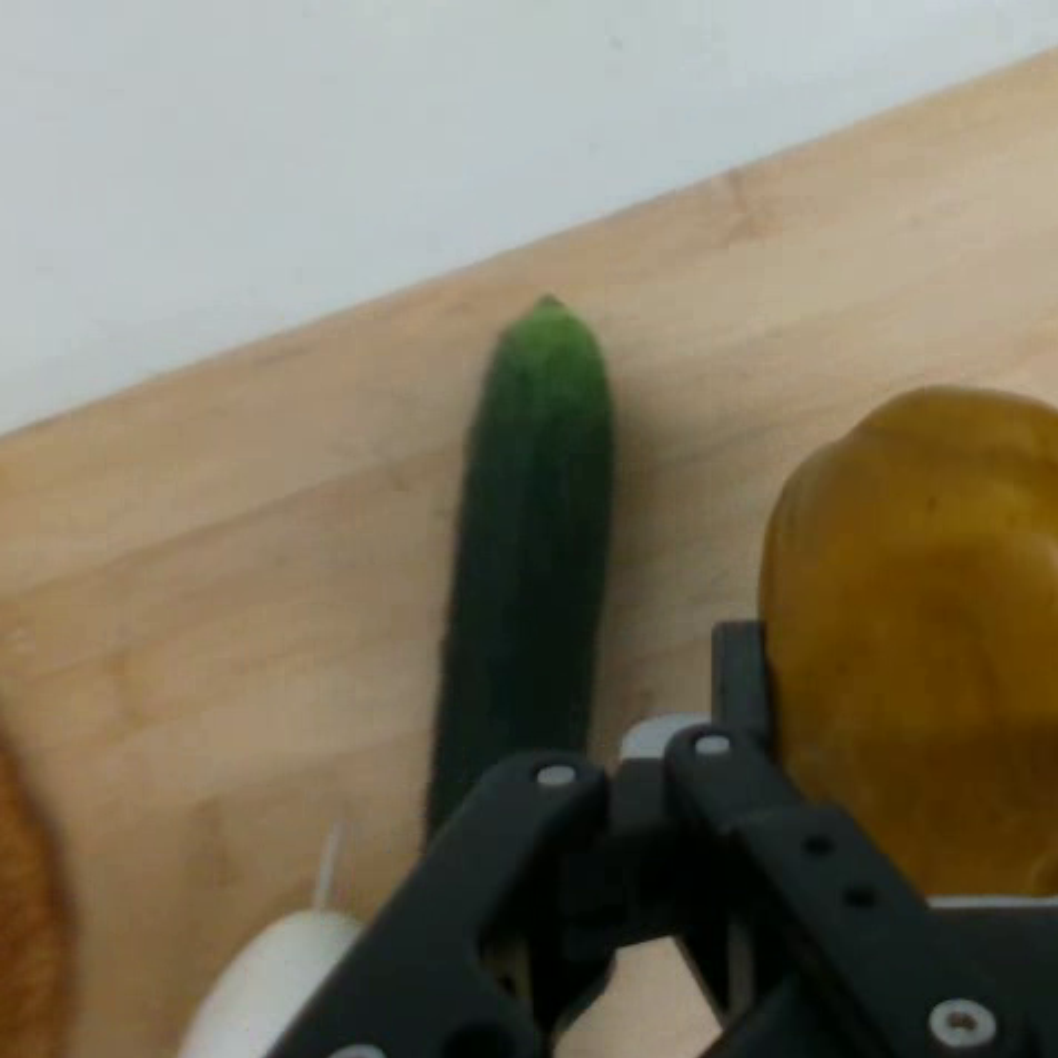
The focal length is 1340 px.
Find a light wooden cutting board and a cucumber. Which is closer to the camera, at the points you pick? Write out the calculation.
Light wooden cutting board: at (225, 534), depth ≈ 37.5 cm
Cucumber: at (536, 501), depth ≈ 33.1 cm
Comparison: 33.1 < 37.5
Answer: cucumber
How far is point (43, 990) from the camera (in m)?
0.370
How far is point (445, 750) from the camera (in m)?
0.332
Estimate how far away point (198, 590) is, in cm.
37.5
